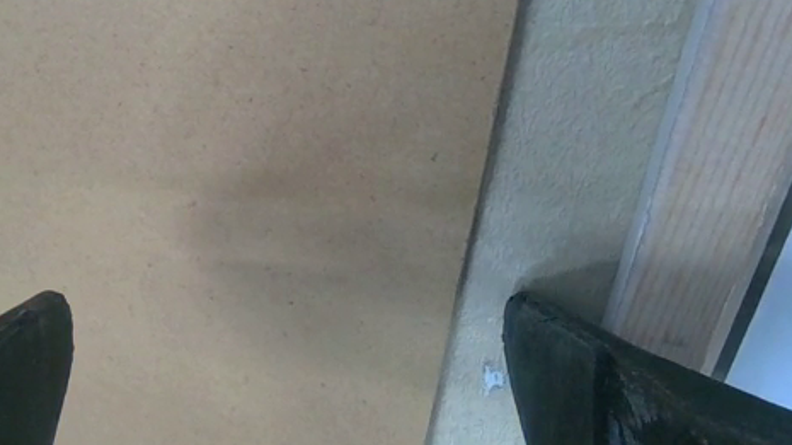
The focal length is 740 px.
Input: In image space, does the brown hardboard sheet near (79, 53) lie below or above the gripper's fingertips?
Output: above
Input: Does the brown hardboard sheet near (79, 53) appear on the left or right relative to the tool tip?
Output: left
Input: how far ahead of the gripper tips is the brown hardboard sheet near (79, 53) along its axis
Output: 55 mm
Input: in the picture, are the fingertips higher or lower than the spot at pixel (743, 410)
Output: higher
